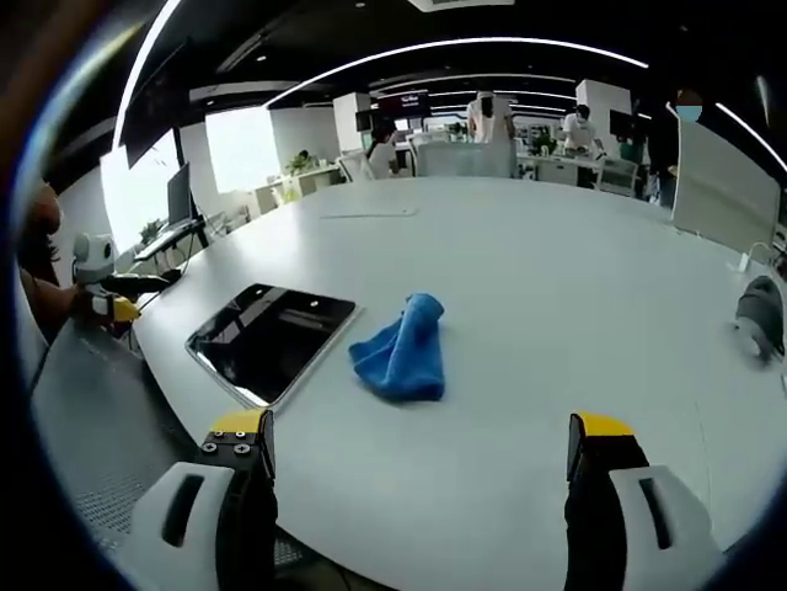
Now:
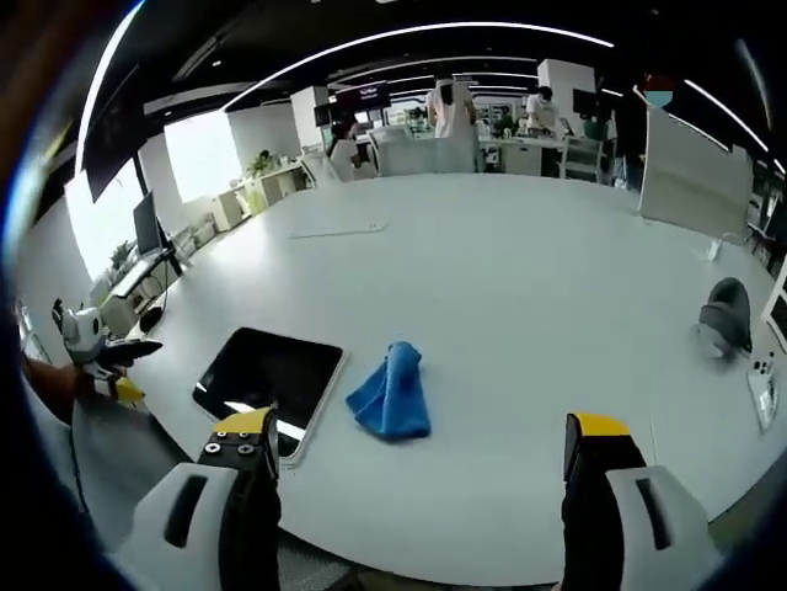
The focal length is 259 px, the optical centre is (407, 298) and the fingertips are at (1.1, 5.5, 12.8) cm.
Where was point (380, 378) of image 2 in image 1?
[392, 333]
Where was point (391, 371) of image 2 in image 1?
[407, 319]
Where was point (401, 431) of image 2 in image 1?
[407, 385]
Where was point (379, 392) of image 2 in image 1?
[388, 345]
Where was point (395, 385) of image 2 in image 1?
[408, 335]
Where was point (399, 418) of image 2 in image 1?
[407, 369]
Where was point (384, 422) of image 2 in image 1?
[388, 372]
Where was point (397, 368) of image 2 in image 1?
[414, 317]
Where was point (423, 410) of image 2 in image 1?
[438, 366]
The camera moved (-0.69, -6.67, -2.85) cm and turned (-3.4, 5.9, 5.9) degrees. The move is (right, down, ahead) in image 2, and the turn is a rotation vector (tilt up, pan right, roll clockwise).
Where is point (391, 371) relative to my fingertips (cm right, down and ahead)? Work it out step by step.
In image 1: (407, 319)
Lens distortion: small
Corrected for the turn = (407, 319) rotated by (3.4, -5.9, -5.9) degrees = (382, 305)
Parallax in y = 305 − 371 = -66 px
Pixels from centre = 305 − 298 = 7 px
Depth = (focal length × move down − pixels from centre × move ahead) ÷ parallax = (259 × (-6.67) − 7 × (-2.85)) ÷ (-66) = (-1727.53 − (-19.95)) ÷ (-66) = -1707.58 ÷ (-66) = 25.9 cm
Right of the camera ≈ -1.6 cm
Down from the camera ≈ 7.5 cm
From the fingertips = (right, down, depth) − fingertips = (-1.6, 7.5, 25.9) − (1.1, 5.5, 12.8) = (-2.7, 2.0, 13.1) cm
If I closed now, would that point be between the fingertips? no
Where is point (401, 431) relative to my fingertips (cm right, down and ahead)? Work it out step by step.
In image 1: (407, 385)
Lens distortion: too large to triangulate
Depth ≈ 21.4 cm
Right of the camera ≈ -0.6 cm
Down from the camera ≈ 12.1 cm
From the fingertips = (right, down, depth) − fingertips = (-0.6, 12.1, 21.4) − (1.1, 5.5, 12.8) = (-1.7, 6.6, 8.6) cm
If I closed now, would that point be between the fingertips? no
